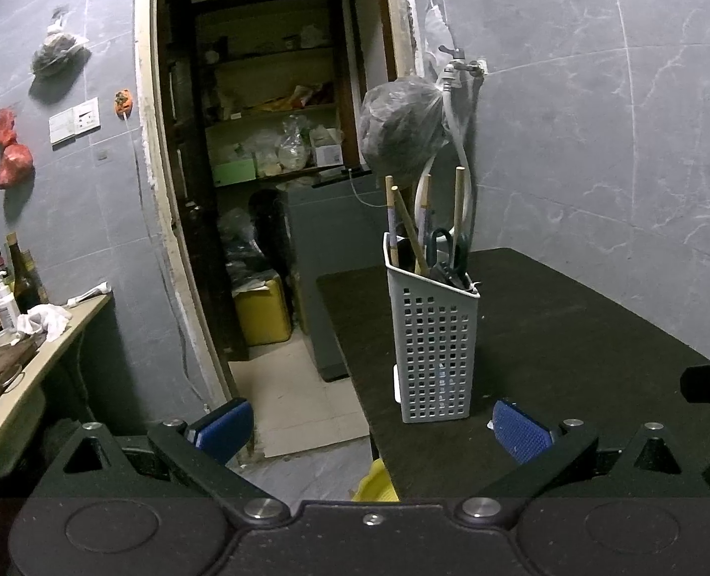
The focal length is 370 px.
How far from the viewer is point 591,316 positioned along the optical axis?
531 millimetres

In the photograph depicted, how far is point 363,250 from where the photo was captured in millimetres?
1483

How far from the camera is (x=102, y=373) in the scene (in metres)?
1.012

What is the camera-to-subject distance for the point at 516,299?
62.0cm

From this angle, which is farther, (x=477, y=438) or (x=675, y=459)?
(x=477, y=438)

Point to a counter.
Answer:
[36, 361]

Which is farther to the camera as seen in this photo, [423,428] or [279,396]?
[279,396]

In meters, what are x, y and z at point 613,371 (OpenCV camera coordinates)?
(0.338, 0.104, 0.394)

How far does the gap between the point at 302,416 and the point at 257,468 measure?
0.312 m

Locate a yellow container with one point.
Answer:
[262, 312]

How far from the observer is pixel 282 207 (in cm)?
154.6

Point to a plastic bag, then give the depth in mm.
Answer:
(401, 127), 821 mm

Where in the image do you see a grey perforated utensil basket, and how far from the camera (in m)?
[436,351], 0.339 m

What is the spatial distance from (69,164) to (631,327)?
1.379 metres

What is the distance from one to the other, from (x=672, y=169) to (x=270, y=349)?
6.513 feet

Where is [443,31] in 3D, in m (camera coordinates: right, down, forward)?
(0.230, -0.711, 0.826)

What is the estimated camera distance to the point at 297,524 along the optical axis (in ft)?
0.175

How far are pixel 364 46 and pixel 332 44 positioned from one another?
13.29 inches

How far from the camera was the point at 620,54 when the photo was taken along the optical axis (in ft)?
1.330

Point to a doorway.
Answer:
(269, 168)

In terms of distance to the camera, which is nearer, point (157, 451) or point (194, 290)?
point (157, 451)

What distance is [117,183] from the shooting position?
2.848ft

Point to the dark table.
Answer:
(567, 327)
